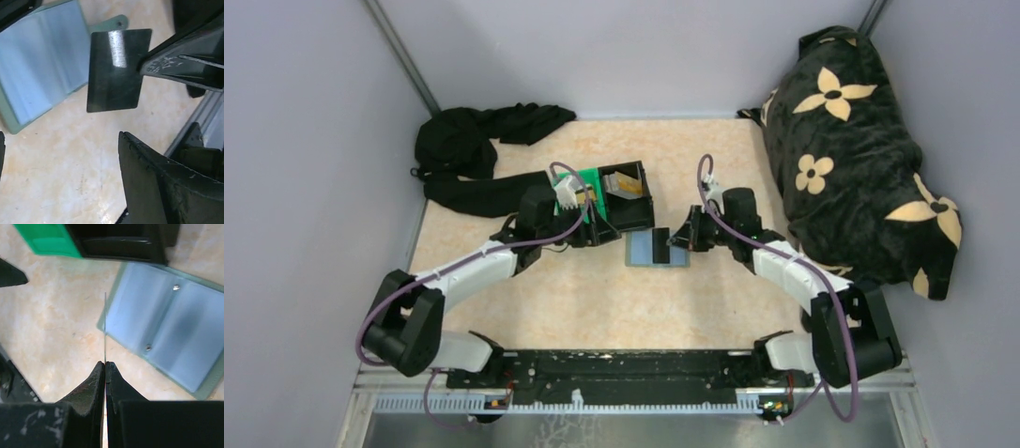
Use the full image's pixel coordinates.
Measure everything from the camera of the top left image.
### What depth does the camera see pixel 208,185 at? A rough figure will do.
About 0.09 meters.

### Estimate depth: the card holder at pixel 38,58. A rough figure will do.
It's about 0.27 meters away.

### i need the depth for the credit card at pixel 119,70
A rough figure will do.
0.25 meters from the camera.

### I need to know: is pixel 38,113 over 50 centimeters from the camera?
Nope.

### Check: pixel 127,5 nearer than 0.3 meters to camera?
Nope.

